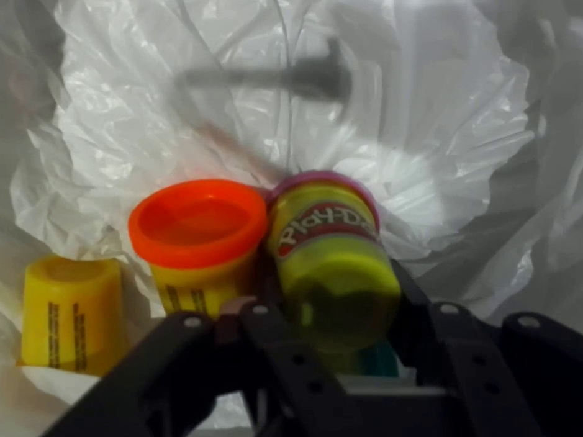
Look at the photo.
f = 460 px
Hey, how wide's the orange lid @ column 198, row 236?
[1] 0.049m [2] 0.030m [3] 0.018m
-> [1] 0.049m
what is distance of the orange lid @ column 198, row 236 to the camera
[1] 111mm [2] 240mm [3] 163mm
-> [3] 163mm
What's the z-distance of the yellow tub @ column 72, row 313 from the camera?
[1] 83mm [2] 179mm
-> [2] 179mm
